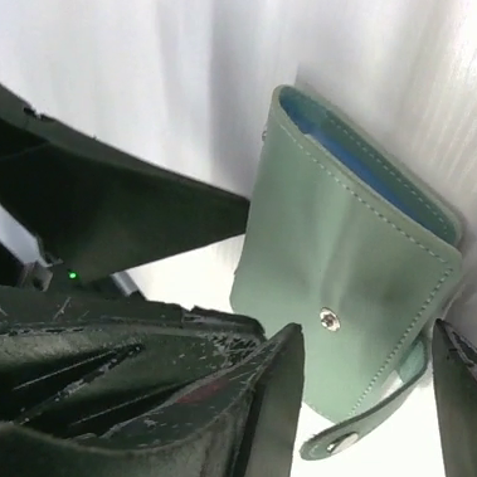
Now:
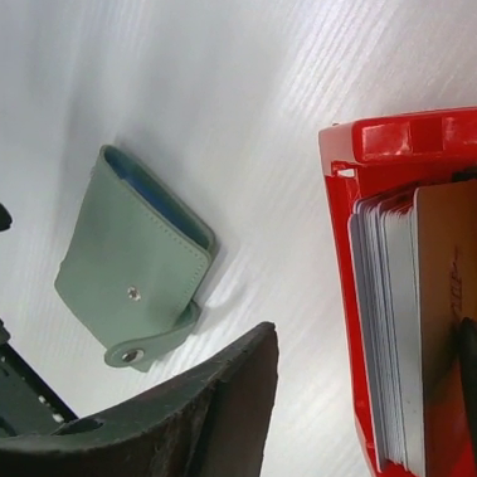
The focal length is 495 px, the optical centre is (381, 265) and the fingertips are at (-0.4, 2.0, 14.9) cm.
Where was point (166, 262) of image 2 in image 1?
[382, 267]
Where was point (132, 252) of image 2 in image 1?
[326, 254]
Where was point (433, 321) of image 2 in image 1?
out of view
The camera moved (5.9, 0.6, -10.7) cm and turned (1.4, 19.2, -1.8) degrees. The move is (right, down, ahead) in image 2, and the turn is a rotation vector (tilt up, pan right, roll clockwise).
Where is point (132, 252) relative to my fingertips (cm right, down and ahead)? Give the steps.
Same point in image 1: (326, 254)
Lens distortion: too large to triangulate
Depth: about 24.7 cm
Right of the camera = (x - centre x) * depth / focal length = (132 - 381) * 24.7 / 495 = -12.4 cm
Down from the camera = (y - centre y) * depth / focal length = (252 - 265) * 24.7 / 495 = -0.6 cm
From the fingertips = (right, down, depth) - fingertips = (-12.4, -0.6, 24.7) - (-0.4, 2.0, 14.9) = (-12.0, -2.6, 9.8) cm
Is that point where the fingertips would close? no
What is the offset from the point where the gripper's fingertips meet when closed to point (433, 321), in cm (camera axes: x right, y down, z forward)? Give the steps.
Same point in image 1: out of view, so can't triangulate
Depth: about 13.0 cm
Right of the camera = (x - centre x) * depth / focal length = (433 - 381) * 13.0 / 495 = 1.4 cm
Down from the camera = (y - centre y) * depth / focal length = (321 - 265) * 13.0 / 495 = 1.5 cm
From the fingertips = (right, down, depth) - fingertips = (1.4, 1.5, 13.0) - (-0.4, 2.0, 14.9) = (1.8, -0.5, -1.9) cm
Is that point where the fingertips would close? no
